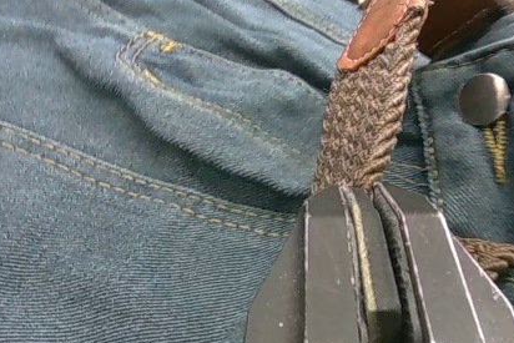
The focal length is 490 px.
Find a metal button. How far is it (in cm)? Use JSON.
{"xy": [484, 97], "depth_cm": 15.0}
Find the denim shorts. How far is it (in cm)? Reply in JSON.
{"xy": [131, 76], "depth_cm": 19.3}
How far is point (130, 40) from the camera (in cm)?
21.1
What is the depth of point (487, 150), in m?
0.15
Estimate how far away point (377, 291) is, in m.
0.07
